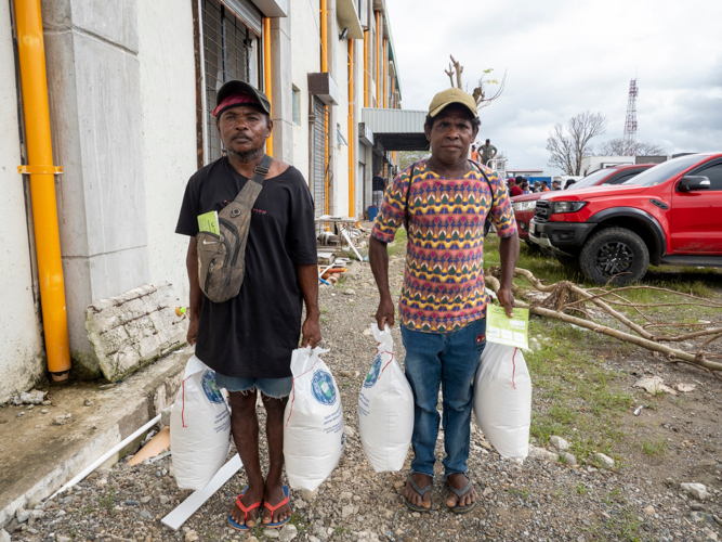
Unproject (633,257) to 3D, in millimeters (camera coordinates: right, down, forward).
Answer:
(3740, -186, 6535)

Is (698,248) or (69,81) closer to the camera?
(69,81)

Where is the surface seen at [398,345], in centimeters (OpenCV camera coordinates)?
(36, 70, 452)

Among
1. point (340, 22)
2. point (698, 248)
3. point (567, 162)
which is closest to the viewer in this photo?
point (698, 248)

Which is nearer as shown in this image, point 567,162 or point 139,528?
point 139,528

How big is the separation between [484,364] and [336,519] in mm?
992

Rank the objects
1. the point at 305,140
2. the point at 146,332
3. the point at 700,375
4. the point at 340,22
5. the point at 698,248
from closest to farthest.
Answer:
the point at 146,332, the point at 700,375, the point at 698,248, the point at 305,140, the point at 340,22

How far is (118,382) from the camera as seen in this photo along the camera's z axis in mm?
3006

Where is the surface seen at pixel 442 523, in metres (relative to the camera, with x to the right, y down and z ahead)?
(0.37, 1.15, 2.18)

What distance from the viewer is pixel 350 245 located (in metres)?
8.95

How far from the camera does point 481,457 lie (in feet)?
8.85

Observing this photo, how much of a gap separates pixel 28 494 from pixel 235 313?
1.21m

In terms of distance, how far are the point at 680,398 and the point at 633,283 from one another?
3501mm

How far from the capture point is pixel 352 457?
2.69 m

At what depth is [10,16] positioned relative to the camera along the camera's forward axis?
2598 mm

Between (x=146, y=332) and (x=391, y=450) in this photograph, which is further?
(x=146, y=332)

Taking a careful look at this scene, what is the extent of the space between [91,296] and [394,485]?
6.98 feet

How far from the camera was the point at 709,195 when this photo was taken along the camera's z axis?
635cm

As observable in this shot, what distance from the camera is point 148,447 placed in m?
2.69

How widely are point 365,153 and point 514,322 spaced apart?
18.9 metres

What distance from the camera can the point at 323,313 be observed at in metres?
5.39

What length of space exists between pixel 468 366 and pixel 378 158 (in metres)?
25.4

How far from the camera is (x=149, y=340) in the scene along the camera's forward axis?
3297 mm
